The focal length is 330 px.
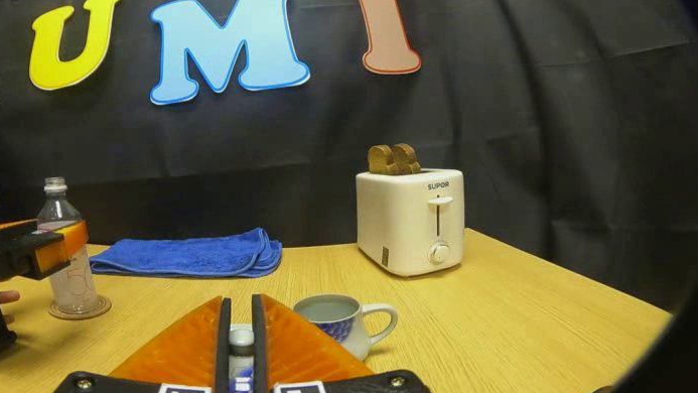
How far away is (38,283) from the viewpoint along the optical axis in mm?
331

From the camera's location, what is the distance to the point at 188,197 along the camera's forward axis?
0.612 metres

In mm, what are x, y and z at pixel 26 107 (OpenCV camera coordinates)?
(-771, -236, 464)

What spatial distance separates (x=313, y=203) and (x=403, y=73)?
15.30 inches

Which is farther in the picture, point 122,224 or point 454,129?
point 454,129

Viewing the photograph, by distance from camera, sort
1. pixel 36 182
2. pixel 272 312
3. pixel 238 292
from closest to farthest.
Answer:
pixel 272 312 < pixel 238 292 < pixel 36 182

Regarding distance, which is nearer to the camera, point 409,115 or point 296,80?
point 296,80

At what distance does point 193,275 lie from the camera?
0.477 m

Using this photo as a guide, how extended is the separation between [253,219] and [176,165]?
207mm

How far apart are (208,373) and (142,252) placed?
21.58 inches

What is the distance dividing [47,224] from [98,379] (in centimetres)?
31.1

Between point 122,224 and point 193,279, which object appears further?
point 122,224

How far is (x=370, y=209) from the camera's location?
0.564m

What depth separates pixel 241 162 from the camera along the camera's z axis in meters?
0.623

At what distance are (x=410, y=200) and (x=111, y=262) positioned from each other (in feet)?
1.657

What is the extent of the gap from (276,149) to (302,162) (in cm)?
6.2

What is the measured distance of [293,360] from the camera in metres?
0.095

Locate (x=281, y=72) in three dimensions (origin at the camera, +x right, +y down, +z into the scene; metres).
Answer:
(-0.129, -0.293, 0.615)

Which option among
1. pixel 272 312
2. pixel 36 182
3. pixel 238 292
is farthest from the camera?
pixel 36 182

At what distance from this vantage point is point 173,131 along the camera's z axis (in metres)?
0.581

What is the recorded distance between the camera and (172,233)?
61.9 centimetres

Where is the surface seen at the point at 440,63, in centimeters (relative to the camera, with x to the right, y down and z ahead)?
(24.7, -34.4, 71.3)

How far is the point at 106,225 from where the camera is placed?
1.895 ft
